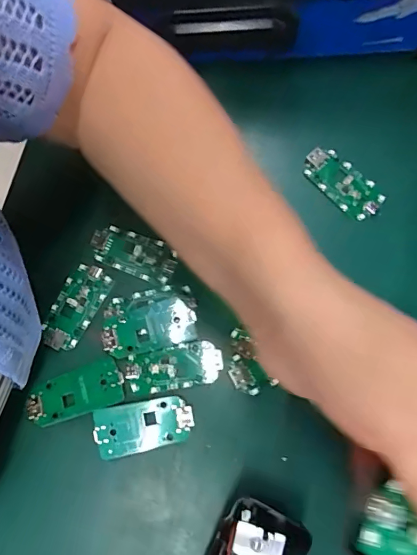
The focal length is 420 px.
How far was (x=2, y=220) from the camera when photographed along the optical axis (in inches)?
10.30

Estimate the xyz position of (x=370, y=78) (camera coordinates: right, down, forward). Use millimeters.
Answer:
(131, -162, 362)

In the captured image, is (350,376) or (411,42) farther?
(411,42)

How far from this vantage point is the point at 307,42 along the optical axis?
0.34m

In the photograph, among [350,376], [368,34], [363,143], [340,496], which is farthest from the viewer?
[363,143]

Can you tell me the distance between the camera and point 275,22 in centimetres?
31.1

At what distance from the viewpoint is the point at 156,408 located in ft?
0.89

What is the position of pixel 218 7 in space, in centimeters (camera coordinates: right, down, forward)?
(0.6, -18.4, 30.1)

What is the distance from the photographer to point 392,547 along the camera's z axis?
5.88 inches

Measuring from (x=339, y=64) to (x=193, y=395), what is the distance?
28.4 centimetres

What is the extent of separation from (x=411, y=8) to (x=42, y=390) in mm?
367

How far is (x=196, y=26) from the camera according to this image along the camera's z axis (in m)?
0.32

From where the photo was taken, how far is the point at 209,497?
0.26 m

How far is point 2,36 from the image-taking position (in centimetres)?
18.2

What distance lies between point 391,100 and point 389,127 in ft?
0.07

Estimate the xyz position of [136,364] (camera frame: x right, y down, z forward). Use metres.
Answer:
(-0.049, 0.059, 0.283)

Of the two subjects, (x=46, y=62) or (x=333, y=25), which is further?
(x=333, y=25)

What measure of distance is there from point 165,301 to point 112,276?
4.3 cm

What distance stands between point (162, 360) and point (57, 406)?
7.5 cm

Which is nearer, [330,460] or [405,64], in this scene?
[330,460]

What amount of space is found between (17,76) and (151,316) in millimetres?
162

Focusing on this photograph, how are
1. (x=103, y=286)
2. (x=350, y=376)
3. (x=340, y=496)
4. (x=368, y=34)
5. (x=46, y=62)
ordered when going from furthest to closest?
1. (x=368, y=34)
2. (x=103, y=286)
3. (x=340, y=496)
4. (x=46, y=62)
5. (x=350, y=376)

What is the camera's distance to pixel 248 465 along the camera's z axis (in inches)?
10.51
